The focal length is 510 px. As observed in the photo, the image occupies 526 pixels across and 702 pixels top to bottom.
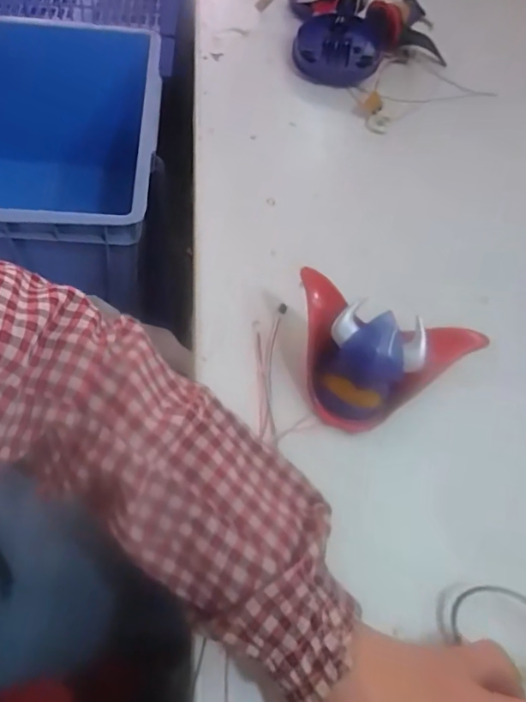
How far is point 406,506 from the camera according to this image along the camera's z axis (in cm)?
53.6

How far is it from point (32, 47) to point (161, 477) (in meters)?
0.837

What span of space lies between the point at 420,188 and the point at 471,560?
1.202 feet

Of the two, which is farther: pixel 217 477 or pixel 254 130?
pixel 254 130

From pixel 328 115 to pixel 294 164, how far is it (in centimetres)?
7.5

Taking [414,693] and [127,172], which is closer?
[414,693]

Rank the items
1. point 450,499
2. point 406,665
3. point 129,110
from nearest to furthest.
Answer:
point 406,665 → point 450,499 → point 129,110

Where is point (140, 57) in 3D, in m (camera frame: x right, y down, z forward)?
(-0.199, -0.475, 0.715)

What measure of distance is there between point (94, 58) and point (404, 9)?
1.581 feet

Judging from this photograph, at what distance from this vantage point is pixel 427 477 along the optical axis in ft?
1.759

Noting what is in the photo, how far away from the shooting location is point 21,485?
47.5cm

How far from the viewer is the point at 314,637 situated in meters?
0.265

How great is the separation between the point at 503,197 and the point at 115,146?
2.144 ft

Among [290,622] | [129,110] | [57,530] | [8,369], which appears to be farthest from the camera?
[129,110]

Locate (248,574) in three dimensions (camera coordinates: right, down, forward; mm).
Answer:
(-12, 102, 267)

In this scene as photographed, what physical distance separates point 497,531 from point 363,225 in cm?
31.6

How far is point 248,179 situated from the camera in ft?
1.766

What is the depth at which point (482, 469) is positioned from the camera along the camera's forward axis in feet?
1.702

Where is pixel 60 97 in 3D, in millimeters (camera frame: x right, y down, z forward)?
(-379, -476, 818)

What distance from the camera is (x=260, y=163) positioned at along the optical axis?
1.770ft

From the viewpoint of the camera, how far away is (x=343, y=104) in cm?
57.0

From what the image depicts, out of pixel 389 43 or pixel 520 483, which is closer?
pixel 520 483

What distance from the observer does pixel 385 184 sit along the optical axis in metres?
0.581
